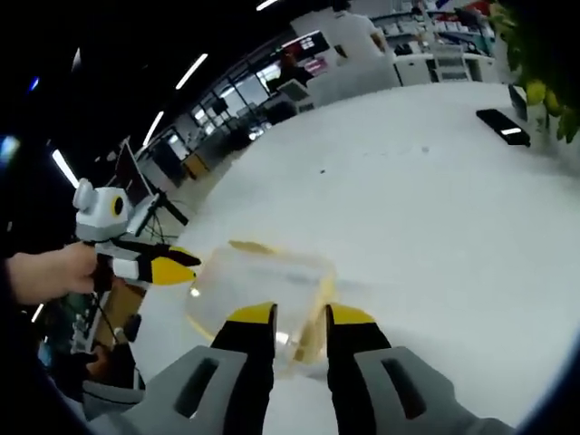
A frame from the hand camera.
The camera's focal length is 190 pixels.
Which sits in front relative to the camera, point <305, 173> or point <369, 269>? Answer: point <369, 269>
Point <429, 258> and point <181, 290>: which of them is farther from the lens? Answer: point <181, 290>
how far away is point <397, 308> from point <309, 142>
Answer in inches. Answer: 19.4
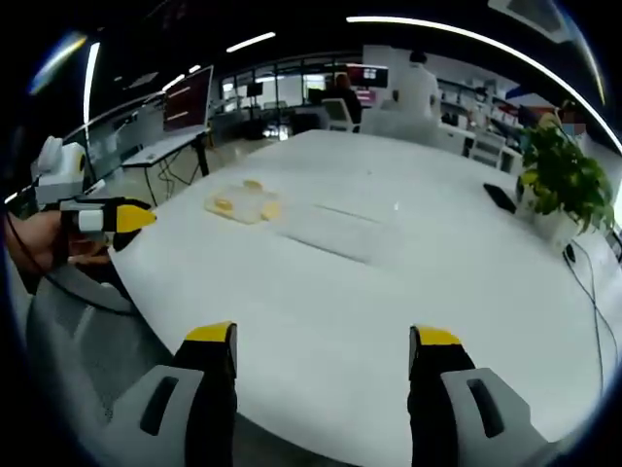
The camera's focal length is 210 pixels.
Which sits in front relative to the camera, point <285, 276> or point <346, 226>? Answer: point <285, 276>
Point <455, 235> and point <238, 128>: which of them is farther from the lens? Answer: point <238, 128>
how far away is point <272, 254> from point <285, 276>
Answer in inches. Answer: 2.0
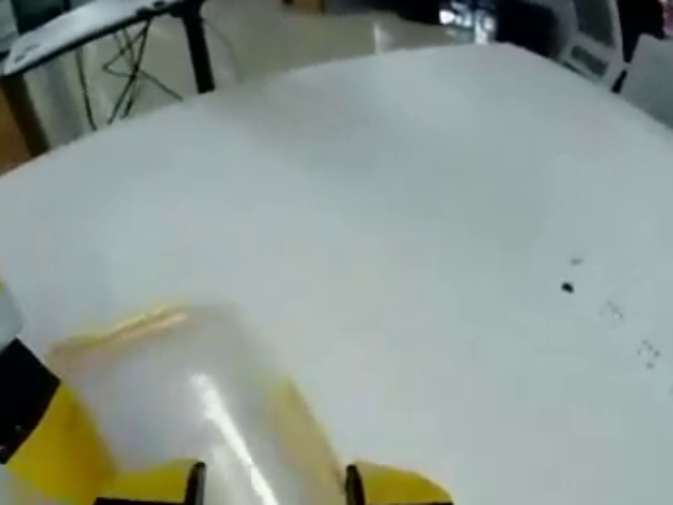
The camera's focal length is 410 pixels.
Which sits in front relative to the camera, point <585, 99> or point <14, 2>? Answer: point <585, 99>
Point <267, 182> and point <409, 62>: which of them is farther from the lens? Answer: point <409, 62>
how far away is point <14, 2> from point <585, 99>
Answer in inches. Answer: 194.0
